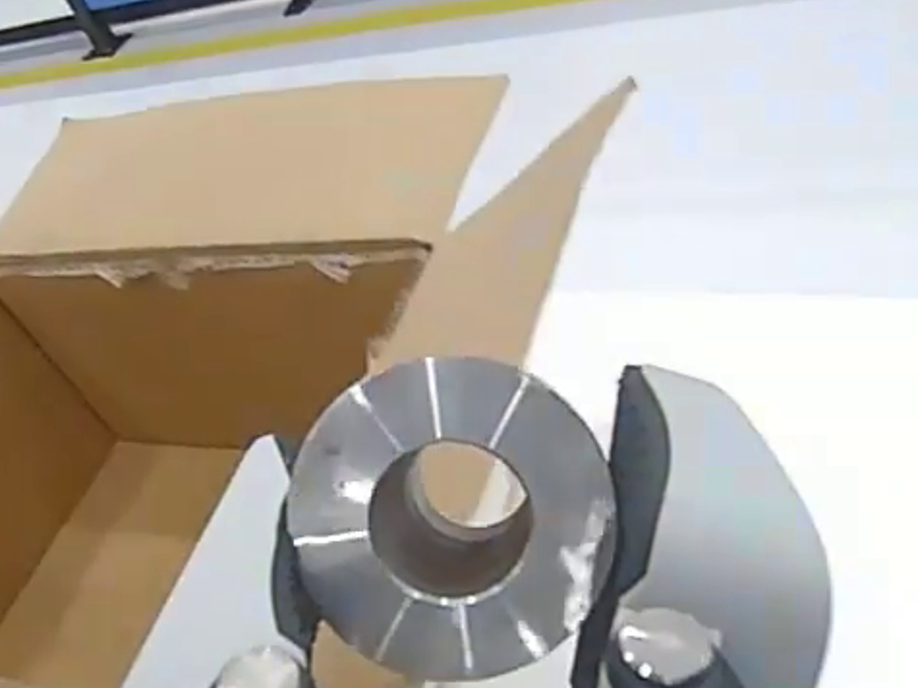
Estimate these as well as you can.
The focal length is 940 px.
For my lab report, what is the width of the metal disc at (428, 592)? Roughly is fine.
~4 cm
